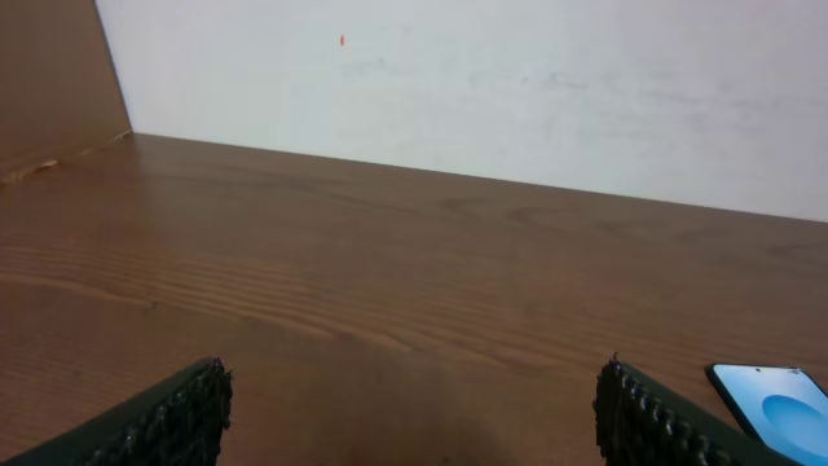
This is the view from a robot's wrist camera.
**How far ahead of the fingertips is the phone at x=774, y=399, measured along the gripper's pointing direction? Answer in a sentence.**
Projected onto the approach axis, the distance from the fingertips to the phone at x=774, y=399 comes to 0.144 metres.

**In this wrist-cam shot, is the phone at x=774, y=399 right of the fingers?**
Yes

